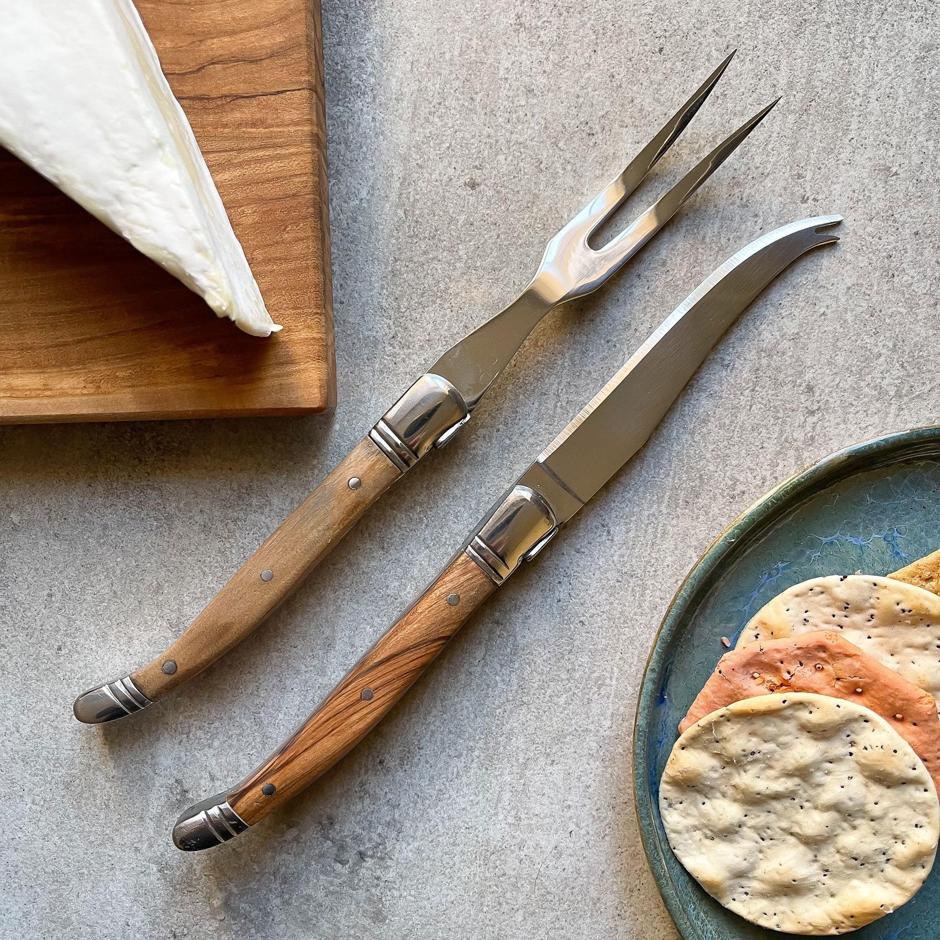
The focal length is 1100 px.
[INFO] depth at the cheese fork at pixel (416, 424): 11 inches.
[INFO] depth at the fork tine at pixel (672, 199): 11 inches.
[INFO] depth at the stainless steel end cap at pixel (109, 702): 11 inches.
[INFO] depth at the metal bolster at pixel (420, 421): 11 inches.
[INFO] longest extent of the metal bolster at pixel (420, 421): 1 inch.
